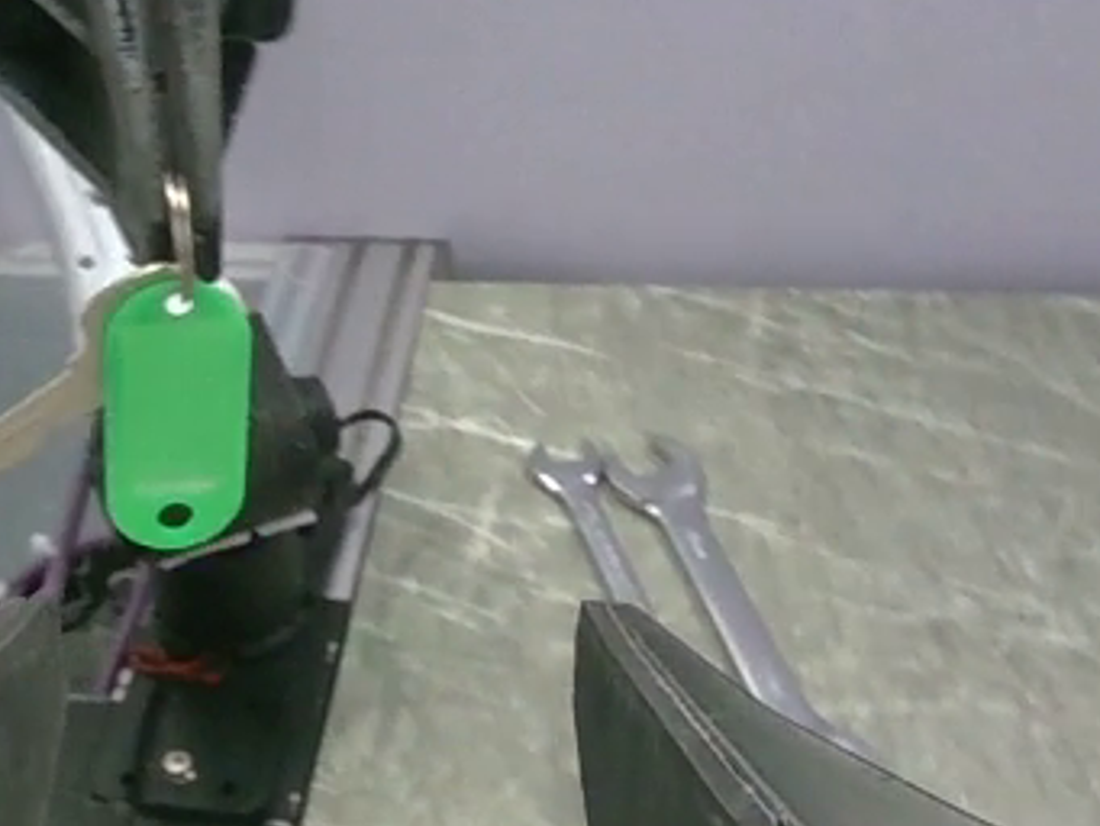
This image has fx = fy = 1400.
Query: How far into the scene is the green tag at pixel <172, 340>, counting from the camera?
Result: 20.7 centimetres
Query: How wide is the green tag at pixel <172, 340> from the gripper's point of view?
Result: 2.1 centimetres
